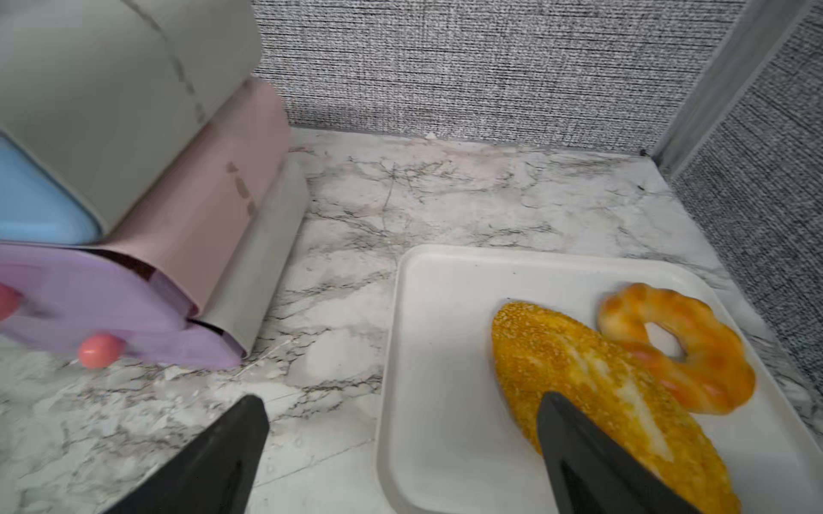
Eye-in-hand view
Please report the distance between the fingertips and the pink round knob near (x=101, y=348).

The fingertips are 10 in from the pink round knob near (x=101, y=348).

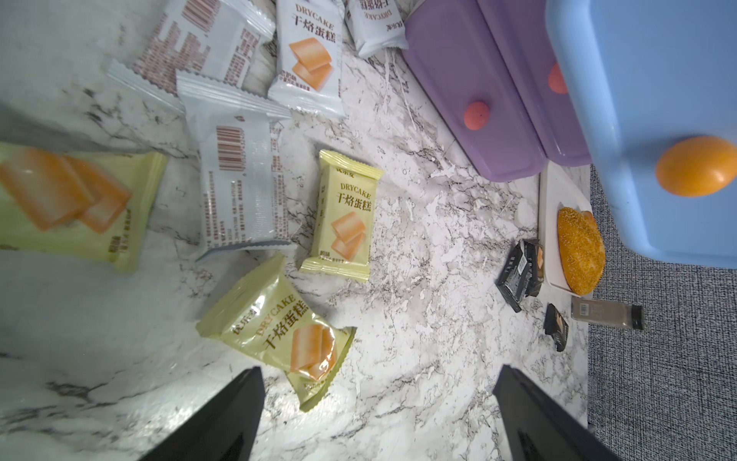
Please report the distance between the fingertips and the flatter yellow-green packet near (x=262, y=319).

The fingertips are 3 in from the flatter yellow-green packet near (x=262, y=319).

